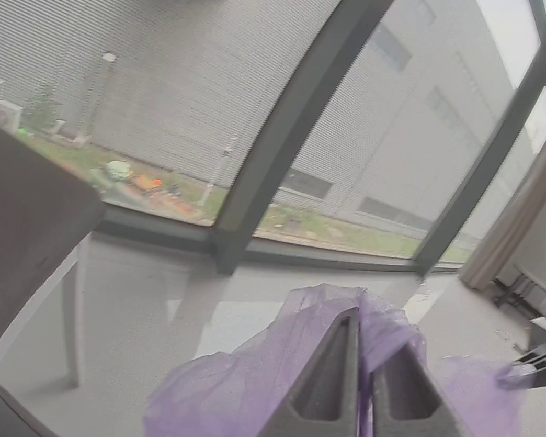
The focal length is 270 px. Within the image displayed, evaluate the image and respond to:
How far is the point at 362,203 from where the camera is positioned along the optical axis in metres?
1.190

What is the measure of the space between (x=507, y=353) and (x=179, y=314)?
73.78 inches

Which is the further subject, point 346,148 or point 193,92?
point 346,148

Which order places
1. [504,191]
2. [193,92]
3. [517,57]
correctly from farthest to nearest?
[504,191], [517,57], [193,92]

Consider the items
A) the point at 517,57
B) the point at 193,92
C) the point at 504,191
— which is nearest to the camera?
the point at 193,92

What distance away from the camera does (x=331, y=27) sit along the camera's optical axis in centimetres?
64.8

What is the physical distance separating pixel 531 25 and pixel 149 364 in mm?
2312

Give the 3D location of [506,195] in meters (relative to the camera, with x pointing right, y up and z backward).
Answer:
(2.005, 0.132, -1.782)

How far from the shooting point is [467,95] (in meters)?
1.021

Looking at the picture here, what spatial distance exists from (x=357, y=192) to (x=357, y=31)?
69.6 centimetres

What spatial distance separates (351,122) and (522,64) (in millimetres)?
1354

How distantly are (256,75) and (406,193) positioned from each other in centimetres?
95.1

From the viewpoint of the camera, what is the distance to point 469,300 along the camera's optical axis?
1.765 metres

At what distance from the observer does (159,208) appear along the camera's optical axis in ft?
2.927

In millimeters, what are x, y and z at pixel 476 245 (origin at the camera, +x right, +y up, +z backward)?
(1759, -306, -1961)

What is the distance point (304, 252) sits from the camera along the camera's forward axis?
1.191 metres

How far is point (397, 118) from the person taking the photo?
3.206 feet

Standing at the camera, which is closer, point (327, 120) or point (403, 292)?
point (327, 120)

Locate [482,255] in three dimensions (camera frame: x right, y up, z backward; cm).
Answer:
(177.3, -39.4, -189.6)

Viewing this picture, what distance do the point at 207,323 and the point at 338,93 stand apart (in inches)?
31.94

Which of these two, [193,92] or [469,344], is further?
[469,344]

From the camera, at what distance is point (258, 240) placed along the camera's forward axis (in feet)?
3.616

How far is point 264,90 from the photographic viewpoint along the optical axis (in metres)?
0.770
